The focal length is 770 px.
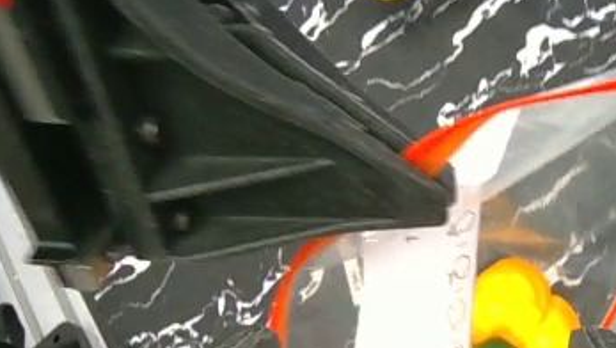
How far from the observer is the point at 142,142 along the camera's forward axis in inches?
8.00

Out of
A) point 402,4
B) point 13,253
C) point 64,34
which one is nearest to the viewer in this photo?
point 64,34

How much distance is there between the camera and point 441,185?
0.21 metres

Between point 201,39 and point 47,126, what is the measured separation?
4.3 cm

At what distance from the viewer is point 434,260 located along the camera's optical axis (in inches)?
8.83

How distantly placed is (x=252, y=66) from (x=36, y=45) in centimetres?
4.6

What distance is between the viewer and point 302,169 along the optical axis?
0.21 m

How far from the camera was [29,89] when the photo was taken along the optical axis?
18.5 centimetres

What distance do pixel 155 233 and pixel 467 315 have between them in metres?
0.09

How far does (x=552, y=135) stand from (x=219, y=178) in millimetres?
91

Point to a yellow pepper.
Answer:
[513, 334]

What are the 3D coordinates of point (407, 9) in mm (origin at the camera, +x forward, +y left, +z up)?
(579, -75, 120)

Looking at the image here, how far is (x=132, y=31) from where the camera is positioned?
7.39 inches

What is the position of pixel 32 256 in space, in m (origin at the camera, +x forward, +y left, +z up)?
(0.207, 0.067, -0.021)

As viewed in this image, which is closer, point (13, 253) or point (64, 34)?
point (64, 34)

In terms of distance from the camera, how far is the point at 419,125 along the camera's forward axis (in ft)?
1.73

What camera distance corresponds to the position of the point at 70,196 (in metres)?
0.21
